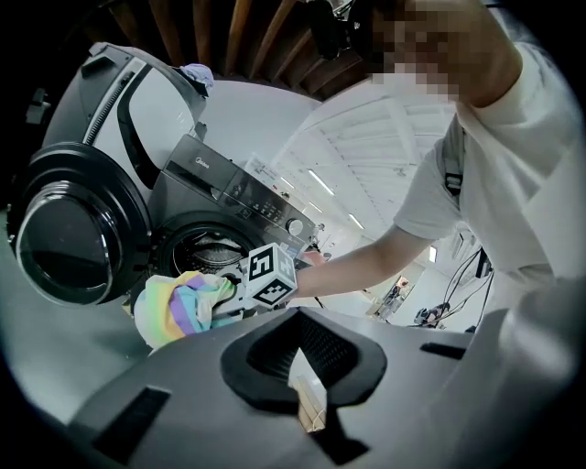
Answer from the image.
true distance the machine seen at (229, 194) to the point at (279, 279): 33.1 centimeters
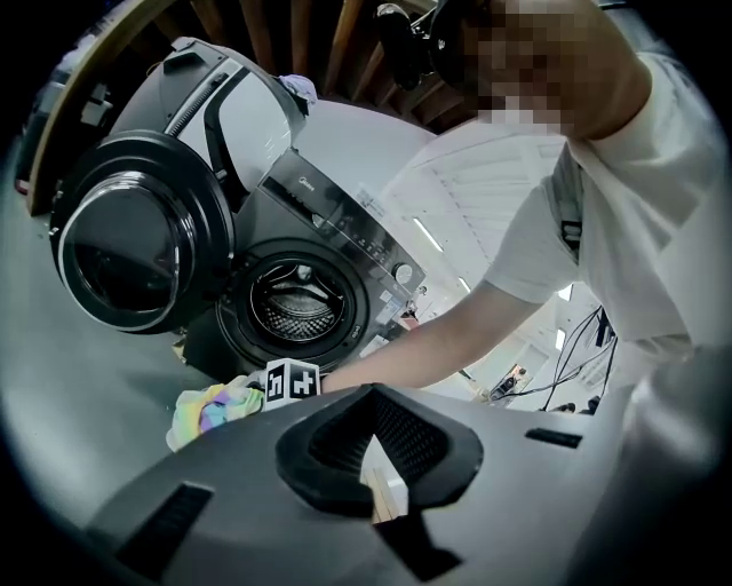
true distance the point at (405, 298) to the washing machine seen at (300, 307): 62.4 centimeters
